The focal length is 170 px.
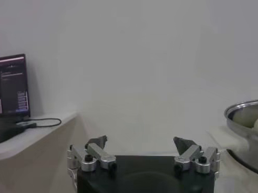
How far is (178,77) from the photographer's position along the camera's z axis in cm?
62.3

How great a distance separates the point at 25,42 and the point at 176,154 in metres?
0.738

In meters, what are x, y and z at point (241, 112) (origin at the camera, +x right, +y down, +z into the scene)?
(0.286, 0.039, 0.425)

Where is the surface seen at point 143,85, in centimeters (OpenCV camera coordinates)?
(5.4, -4.0, 64.9)

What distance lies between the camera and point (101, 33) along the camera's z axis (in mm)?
646

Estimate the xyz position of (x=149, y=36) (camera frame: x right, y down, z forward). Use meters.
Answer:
(0.074, -0.216, 0.619)

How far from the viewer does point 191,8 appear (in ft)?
1.912

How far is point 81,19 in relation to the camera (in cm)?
65.1

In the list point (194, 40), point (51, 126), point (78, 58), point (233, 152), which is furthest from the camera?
point (78, 58)

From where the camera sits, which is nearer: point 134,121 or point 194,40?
point 194,40

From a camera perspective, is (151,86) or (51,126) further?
(151,86)

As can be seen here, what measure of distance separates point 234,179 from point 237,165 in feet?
0.083

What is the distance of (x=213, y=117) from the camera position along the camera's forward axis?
2.044 feet

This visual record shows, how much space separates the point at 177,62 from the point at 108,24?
0.946 feet

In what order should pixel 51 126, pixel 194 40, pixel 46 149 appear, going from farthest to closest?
pixel 46 149
pixel 194 40
pixel 51 126

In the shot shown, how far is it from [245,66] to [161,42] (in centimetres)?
30.3

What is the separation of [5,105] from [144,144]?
1.877 ft

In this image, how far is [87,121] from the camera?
0.707 meters

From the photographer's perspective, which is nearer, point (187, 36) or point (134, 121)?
point (187, 36)

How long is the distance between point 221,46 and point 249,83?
16.2 cm

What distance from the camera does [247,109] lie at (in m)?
0.429

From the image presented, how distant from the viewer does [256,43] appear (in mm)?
563

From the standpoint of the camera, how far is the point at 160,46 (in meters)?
0.618
